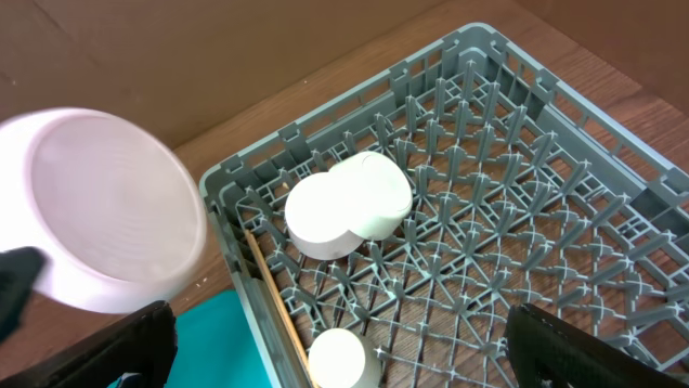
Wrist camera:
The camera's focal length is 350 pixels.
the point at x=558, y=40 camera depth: 61.3 centimetres
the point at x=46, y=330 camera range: 55.5 centimetres
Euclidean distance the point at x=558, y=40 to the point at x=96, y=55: 74.3 centimetres
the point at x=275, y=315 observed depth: 44.8 centimetres
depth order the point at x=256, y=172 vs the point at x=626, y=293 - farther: the point at x=256, y=172
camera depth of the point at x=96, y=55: 49.4 centimetres
